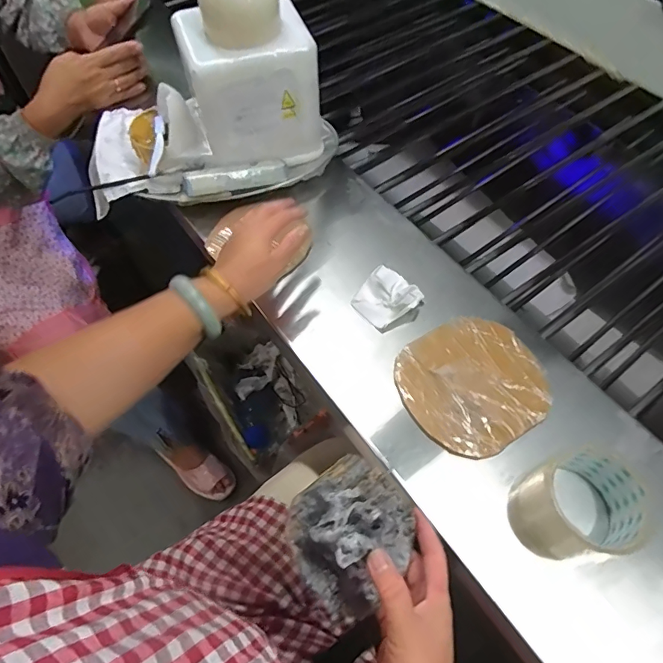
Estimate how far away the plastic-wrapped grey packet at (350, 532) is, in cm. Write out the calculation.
Endpoints: (309, 589), (410, 499)
Physical span ~ 10.8 cm
Span in the image = sqrt((410 - 309)**2 + (589 - 499)**2) = 135 px
Focal length ~ 460 px
Depth = focal length * physical span / span in the image = 460 * 10.8 / 135 = 36.8 cm
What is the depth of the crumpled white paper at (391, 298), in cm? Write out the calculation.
Endpoints: (415, 284), (376, 329)
Physical span ~ 7.0 cm
Span in the image = sqrt((415 - 376)**2 + (329 - 284)**2) = 60 px
Depth = focal length * physical span / span in the image = 460 * 7.0 / 60 = 53.7 cm
